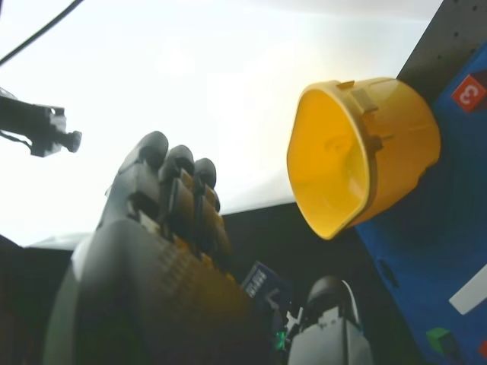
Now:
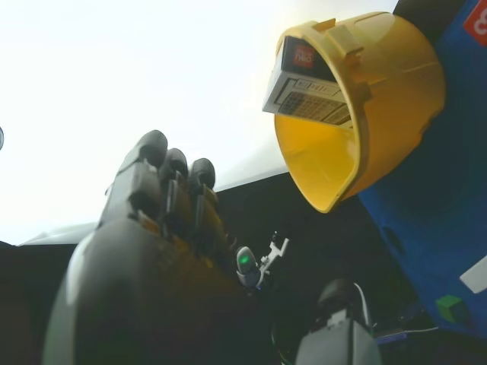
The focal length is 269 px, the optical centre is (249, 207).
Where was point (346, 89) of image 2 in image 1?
[362, 139]
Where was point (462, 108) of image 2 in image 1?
[452, 162]
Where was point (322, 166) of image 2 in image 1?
[328, 199]
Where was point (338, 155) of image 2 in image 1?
[344, 191]
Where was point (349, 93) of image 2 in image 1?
[364, 142]
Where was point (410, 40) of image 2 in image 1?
[413, 104]
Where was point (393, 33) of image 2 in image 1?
[400, 97]
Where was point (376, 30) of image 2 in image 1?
[387, 94]
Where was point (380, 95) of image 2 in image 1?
[389, 146]
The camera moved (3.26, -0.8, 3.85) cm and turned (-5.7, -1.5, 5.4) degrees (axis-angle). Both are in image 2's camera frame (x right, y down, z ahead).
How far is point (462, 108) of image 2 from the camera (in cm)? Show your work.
Same point in image 1: (452, 162)
Lens distortion: too large to triangulate
Depth ≈ 24.8 cm
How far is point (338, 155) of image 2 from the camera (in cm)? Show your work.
Same point in image 1: (344, 191)
Lens distortion: small
With the camera's turn undone = (344, 191) rotated by (5.7, 1.5, -5.4) degrees = (350, 154)
Parallax in x = 350 − 338 = 12 px
Pixels from centre = 350 − 249 = 101 px
Depth = (focal length × move right − pixels from centre × move ahead) / parallax = (269 × 3.26 − 101 × 3.85) / 12 = (876.94 − 388.85) / 12 = 488.09 / 12 = 40.7 cm
